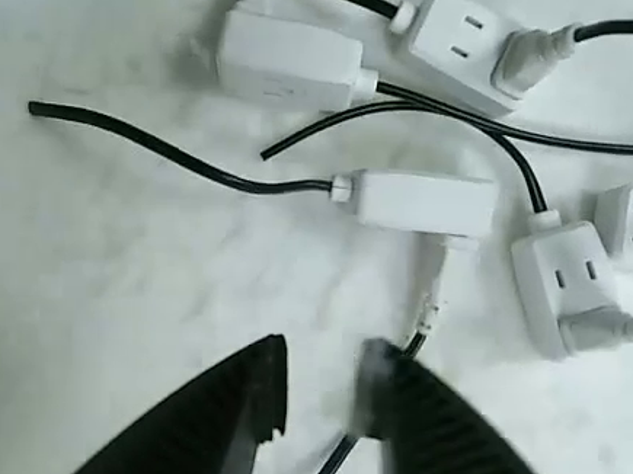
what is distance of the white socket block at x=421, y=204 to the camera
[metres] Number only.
0.220
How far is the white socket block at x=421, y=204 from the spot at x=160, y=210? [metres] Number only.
0.096
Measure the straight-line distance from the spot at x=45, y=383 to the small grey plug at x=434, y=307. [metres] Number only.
0.145
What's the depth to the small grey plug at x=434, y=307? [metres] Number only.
0.246
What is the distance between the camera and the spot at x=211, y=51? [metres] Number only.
0.252
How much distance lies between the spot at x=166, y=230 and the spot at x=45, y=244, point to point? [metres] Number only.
0.043
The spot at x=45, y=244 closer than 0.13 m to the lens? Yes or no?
no
